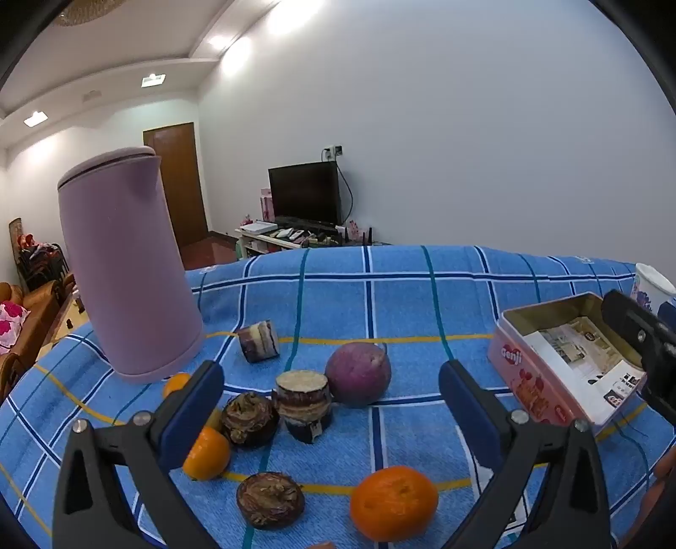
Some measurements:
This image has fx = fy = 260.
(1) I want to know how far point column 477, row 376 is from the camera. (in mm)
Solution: Approx. 199 mm
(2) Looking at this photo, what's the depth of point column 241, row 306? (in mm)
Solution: Approx. 310 mm
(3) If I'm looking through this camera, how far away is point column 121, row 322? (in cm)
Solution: Approx. 18.6 cm
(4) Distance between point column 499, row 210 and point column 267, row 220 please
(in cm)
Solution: Approx. 196.5 cm
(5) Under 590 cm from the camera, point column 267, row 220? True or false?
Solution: True
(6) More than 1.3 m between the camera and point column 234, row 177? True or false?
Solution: True
